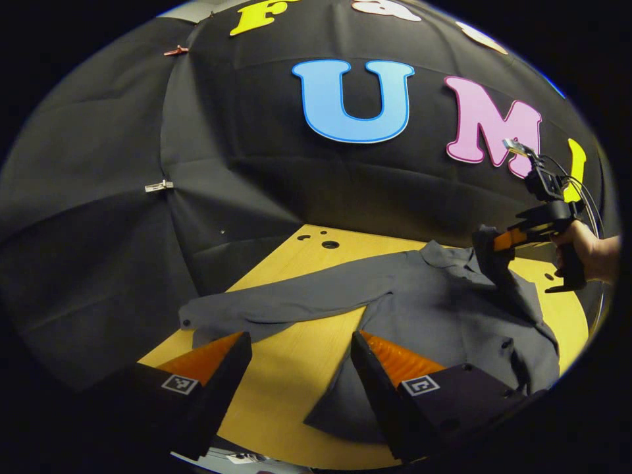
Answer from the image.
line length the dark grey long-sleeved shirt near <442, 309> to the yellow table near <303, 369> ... 29cm
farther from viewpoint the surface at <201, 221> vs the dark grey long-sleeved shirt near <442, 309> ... the surface at <201, 221>
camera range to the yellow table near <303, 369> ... 24cm
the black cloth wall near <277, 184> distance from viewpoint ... 68cm
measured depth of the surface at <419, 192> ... 54cm
